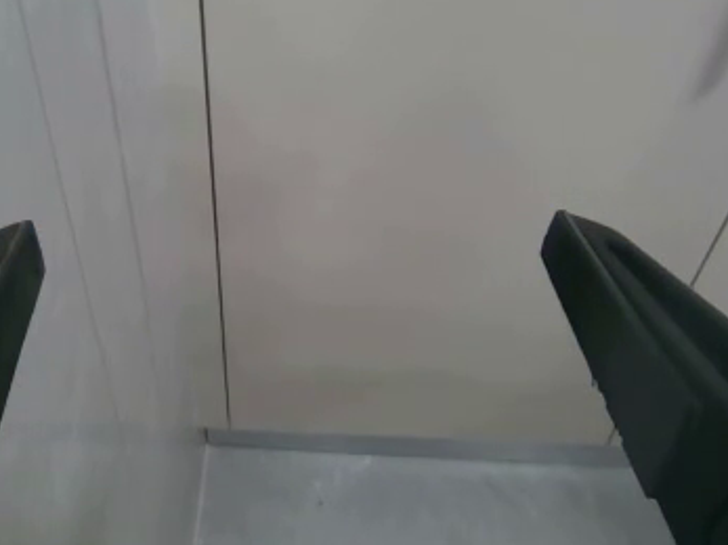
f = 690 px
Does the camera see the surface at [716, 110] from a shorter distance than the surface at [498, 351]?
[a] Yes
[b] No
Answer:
[a]
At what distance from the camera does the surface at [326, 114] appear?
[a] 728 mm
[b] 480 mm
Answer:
[b]
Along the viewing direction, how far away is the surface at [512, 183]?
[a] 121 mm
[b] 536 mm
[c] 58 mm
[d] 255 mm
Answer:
[b]
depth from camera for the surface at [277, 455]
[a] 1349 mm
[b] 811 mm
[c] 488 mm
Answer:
[b]
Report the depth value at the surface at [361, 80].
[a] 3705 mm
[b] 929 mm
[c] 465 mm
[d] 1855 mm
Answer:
[c]
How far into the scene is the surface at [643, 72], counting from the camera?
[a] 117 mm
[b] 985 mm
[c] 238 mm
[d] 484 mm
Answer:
[d]
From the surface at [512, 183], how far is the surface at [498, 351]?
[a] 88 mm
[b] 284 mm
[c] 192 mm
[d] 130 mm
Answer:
[c]
